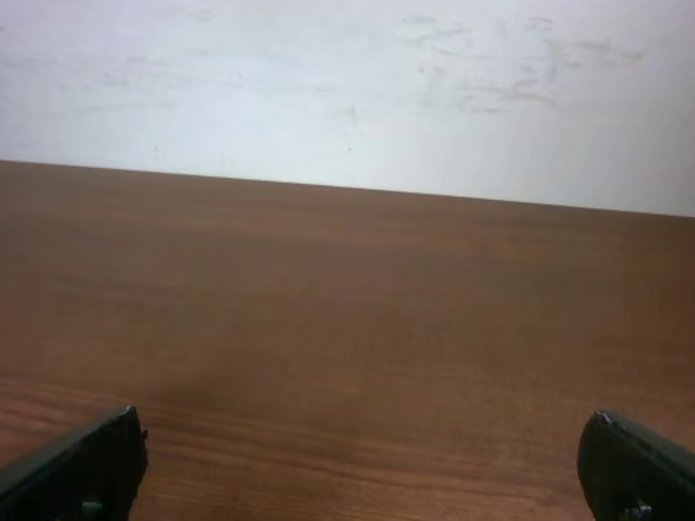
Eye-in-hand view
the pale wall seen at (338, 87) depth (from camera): 57.3 cm
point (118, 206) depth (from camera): 57.2 cm
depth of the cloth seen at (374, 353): can't see any cloth
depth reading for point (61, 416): 31.0 cm
